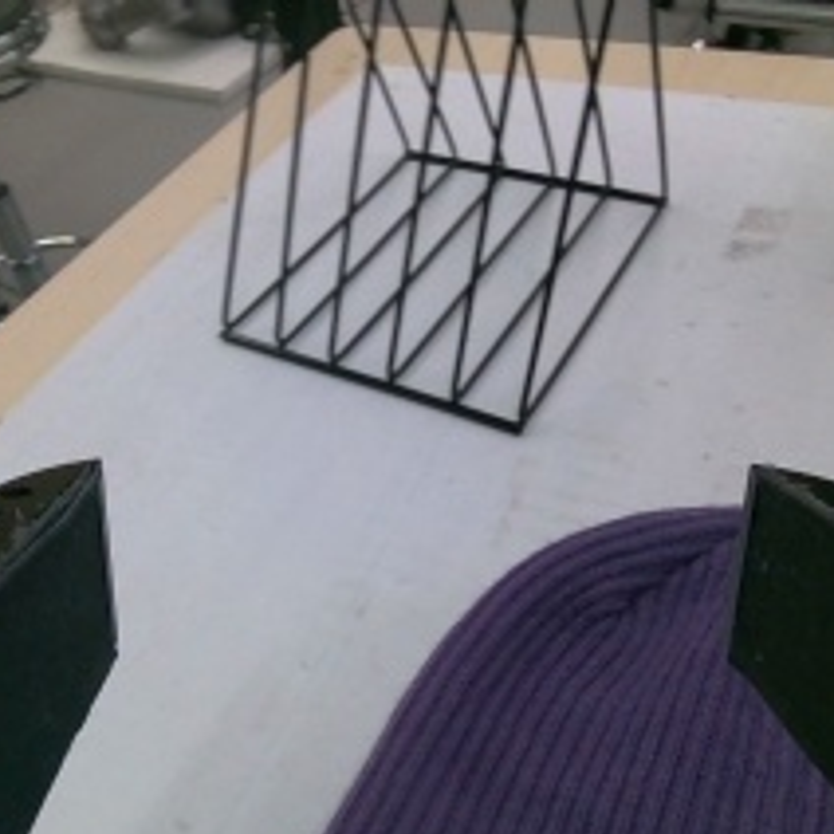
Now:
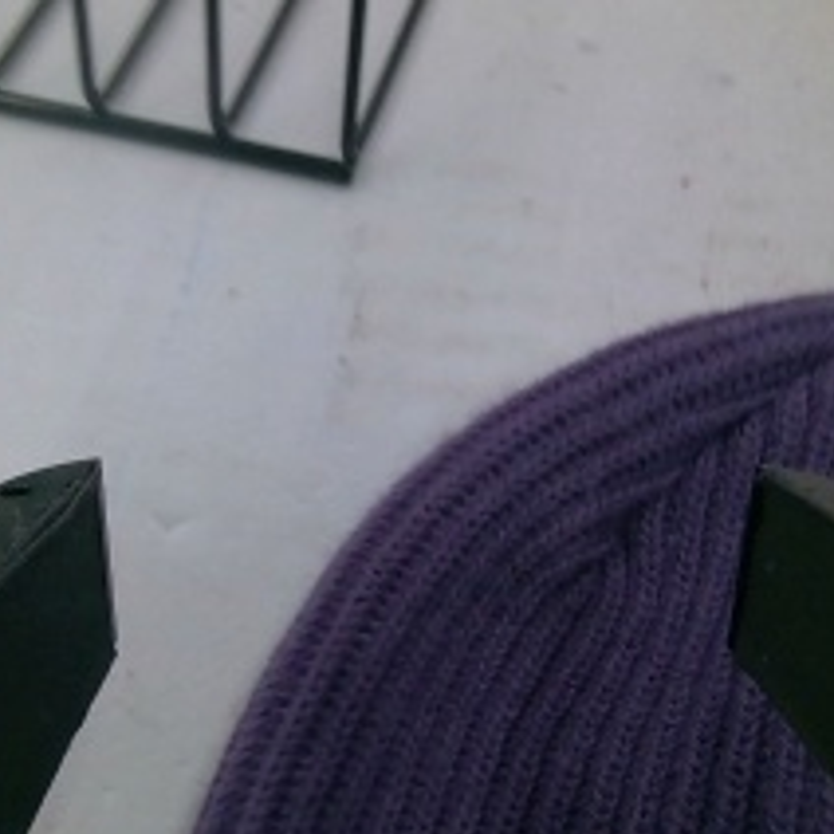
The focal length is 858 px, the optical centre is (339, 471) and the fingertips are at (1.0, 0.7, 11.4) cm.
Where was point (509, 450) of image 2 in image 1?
[576, 550]
